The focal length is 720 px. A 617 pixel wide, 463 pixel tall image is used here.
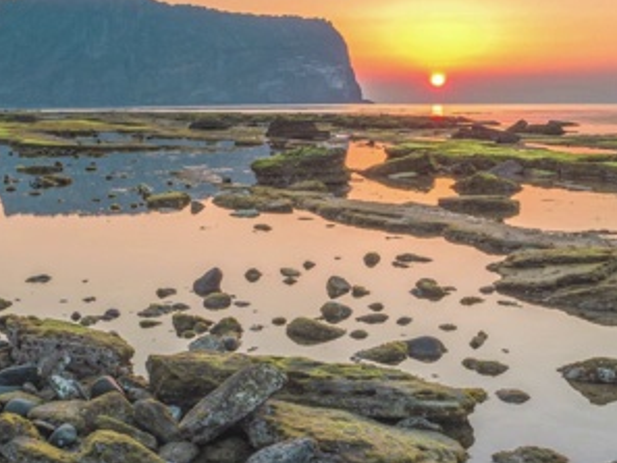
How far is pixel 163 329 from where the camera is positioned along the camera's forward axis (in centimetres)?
2309

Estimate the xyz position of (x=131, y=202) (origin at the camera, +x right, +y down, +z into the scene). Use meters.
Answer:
(-12.79, -2.08, 50.77)

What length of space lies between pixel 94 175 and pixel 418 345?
2084 inches

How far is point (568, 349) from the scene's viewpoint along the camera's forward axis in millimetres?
23019

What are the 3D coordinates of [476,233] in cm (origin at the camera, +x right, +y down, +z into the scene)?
(897, 9, 4025)

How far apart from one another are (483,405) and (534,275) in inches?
523

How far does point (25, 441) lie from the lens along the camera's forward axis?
13713 mm

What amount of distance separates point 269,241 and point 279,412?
74.8 feet

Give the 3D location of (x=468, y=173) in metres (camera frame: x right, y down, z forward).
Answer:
(16.07, -5.98, 75.44)

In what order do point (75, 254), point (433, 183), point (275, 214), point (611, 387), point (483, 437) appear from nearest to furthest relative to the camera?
point (483, 437) → point (611, 387) → point (75, 254) → point (275, 214) → point (433, 183)

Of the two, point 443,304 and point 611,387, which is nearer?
point 611,387

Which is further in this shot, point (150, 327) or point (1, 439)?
point (150, 327)

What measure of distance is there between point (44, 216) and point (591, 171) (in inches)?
2162

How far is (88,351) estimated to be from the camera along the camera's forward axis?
18702 millimetres

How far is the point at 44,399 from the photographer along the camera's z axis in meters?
16.9

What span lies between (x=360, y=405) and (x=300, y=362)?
2.11 meters

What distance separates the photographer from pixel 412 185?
66.6 meters

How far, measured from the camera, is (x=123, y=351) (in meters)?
19.2

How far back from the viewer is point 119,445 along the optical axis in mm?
13933

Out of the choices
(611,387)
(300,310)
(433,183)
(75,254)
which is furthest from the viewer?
(433,183)

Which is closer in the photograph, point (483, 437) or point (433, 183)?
point (483, 437)

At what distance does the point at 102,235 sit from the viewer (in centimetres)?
3844

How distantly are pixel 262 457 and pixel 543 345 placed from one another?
41.7 feet
